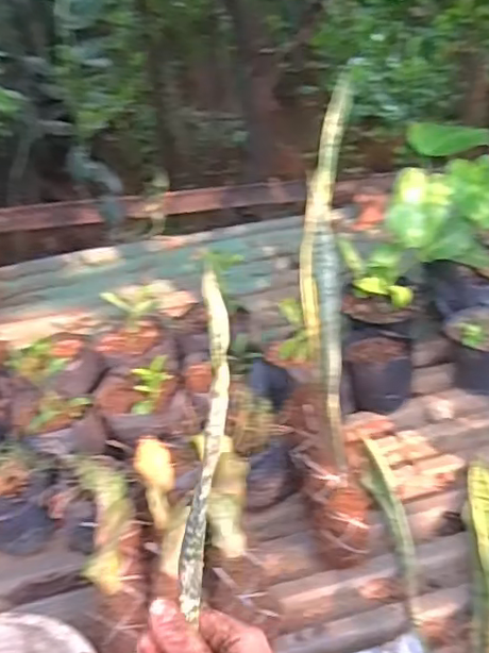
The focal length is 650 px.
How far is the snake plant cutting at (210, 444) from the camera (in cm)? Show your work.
Endpoints: (217, 276), (192, 623)
Physical size ≈ 22.0 cm
Size in the image = √((217 − 192)² + (623 − 276)²) = 348 px
Distance = focal length × physical size ÷ size in the image = 650 × 22.0 ÷ 348 = 41.1 cm
